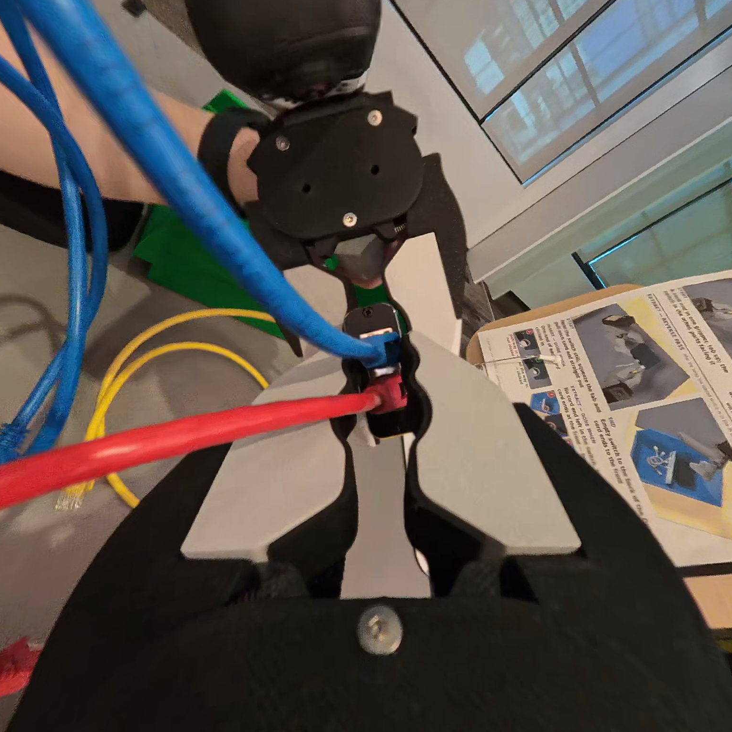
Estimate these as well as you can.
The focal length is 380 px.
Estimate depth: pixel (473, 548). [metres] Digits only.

0.065

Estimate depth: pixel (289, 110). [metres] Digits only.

0.162

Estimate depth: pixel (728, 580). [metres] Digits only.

0.293

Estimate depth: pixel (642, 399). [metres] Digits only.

0.378

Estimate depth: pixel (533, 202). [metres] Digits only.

3.341

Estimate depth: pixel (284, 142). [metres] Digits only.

0.164

